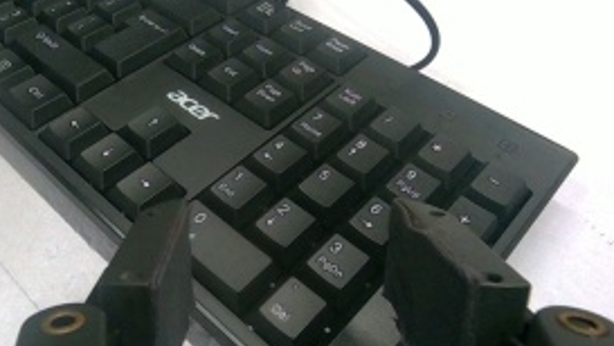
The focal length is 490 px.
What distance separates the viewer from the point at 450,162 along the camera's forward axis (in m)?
0.164

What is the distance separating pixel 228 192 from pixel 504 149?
95 mm

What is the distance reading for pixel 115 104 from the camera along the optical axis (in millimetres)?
173

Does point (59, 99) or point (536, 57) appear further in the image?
point (536, 57)

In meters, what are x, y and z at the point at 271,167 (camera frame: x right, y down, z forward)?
(-0.012, -0.002, 0.156)

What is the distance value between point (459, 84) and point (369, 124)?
8.0 cm

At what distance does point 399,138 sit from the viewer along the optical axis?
6.65 inches

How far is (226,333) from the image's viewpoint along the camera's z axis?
0.403 feet

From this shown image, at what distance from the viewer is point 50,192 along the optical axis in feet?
0.517

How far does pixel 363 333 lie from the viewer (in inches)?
4.83

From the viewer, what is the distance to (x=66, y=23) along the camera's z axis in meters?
0.199

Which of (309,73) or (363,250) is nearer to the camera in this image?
(363,250)

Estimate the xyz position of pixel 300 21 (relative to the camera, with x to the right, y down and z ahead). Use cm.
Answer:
(-0.4, -6.3, 21.1)

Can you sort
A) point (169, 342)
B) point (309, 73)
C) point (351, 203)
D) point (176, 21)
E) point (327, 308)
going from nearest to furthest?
point (169, 342) → point (327, 308) → point (351, 203) → point (309, 73) → point (176, 21)

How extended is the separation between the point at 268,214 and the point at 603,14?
9.52 inches

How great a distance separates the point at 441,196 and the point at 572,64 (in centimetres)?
13.6

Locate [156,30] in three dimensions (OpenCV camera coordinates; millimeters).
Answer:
(-62, -58, 199)

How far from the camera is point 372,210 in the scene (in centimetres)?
14.9

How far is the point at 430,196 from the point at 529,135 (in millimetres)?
50

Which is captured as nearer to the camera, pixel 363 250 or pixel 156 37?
pixel 363 250

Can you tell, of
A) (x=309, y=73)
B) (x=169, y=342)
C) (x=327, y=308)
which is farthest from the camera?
(x=309, y=73)

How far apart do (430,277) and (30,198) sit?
5.50 inches

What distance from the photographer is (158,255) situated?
0.249 ft
